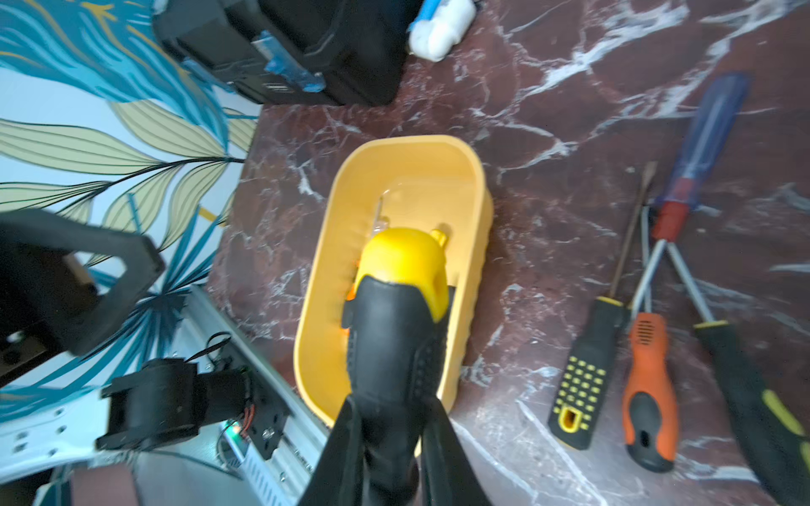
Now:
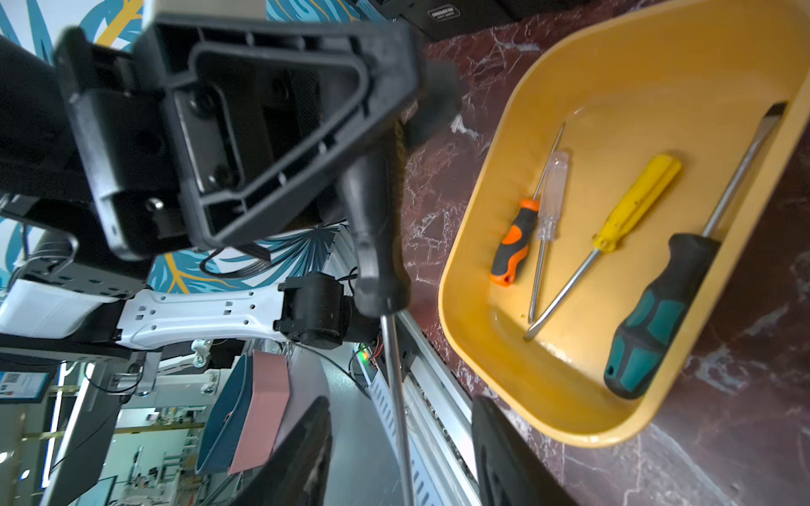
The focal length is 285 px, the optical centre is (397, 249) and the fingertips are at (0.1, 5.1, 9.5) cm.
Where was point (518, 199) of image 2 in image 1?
[354, 259]
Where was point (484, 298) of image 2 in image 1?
[338, 348]
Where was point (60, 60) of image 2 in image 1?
out of view
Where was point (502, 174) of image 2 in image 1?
[338, 243]
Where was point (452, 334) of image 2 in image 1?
[310, 396]
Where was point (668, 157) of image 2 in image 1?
[438, 232]
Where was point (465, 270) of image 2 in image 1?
[318, 327]
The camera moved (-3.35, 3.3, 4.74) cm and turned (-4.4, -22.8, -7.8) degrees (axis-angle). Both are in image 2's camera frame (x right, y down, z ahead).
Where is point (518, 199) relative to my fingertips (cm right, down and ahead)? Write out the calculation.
In image 1: (354, 259)
Lens distortion: small
With the camera's turn undone = (354, 259) rotated by (4.4, 22.8, 7.8) degrees = (469, 239)
Parallax in x = 469 - 518 = -49 px
Pixels from centre = 469 - 397 = 72 px
Depth = (focal length · move right - pixels from centre · move ahead) / parallax = (285 · (-3.35) - 72 · 4.74) / (-49) = (-954.75 - 341.28) / (-49) = -1296.03 / (-49) = 26.4 cm
Right of the camera ≈ 11.2 cm
Down from the camera ≈ -4.3 cm
Offset = (right, down, depth) - fingertips = (11.2, -4.3, 26.4) - (0.1, 5.1, 9.5) = (11.1, -9.4, 16.9) cm
Would closing now pinch that exact spot? no
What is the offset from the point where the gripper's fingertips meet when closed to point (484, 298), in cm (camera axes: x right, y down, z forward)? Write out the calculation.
In image 1: (338, 348)
Lens distortion: small
With the camera's turn undone = (338, 348) rotated by (4.4, 22.8, 7.8) degrees = (442, 322)
Parallax in x = 442 - 484 = -42 px
Pixels from centre = 442 - 397 = 45 px
Depth = (focal length · move right - pixels from centre · move ahead) / parallax = (285 · (-3.35) - 45 · 4.74) / (-42) = (-954.75 - 213.3) / (-42) = -1168.05 / (-42) = 27.8 cm
Right of the camera ≈ 8.5 cm
Down from the camera ≈ 4.5 cm
Offset = (right, down, depth) - fingertips = (8.5, 4.5, 27.8) - (0.1, 5.1, 9.5) = (8.4, -0.6, 18.3) cm
Would closing now pinch that exact spot? no
